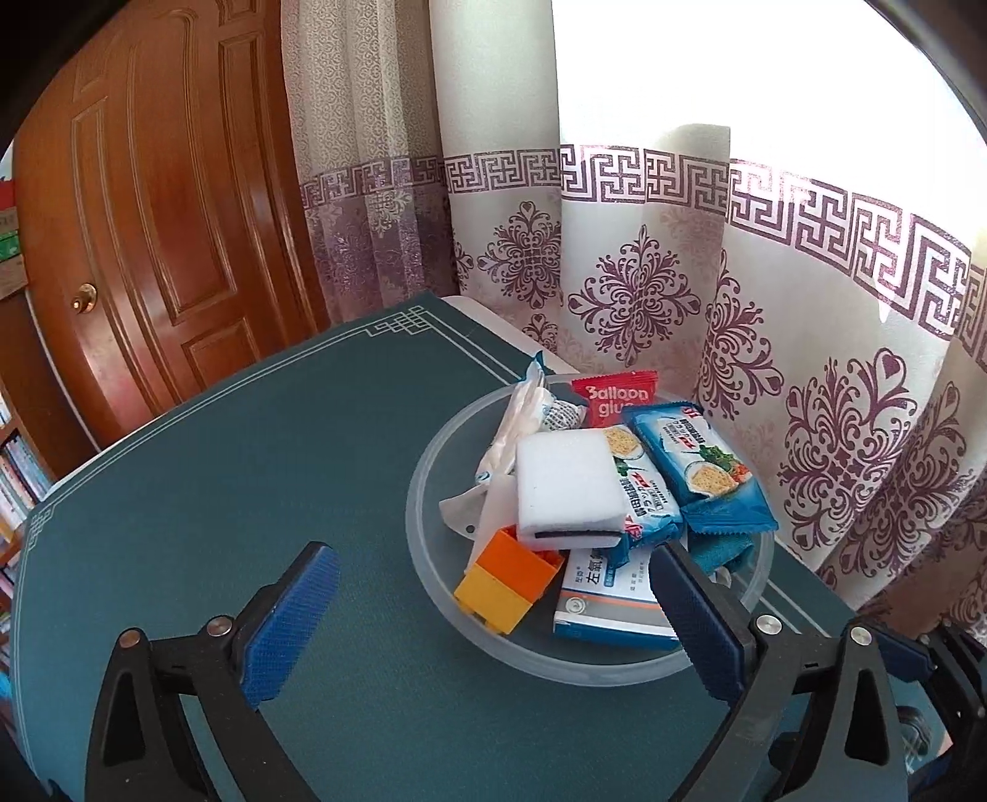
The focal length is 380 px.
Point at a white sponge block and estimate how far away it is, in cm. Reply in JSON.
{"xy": [570, 488], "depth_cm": 15.5}
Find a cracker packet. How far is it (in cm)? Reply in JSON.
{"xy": [717, 494], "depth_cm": 16.5}
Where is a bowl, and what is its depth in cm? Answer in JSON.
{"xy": [440, 553], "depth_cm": 19.5}
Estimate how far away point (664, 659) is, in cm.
13.7
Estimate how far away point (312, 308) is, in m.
0.860
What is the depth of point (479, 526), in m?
0.189
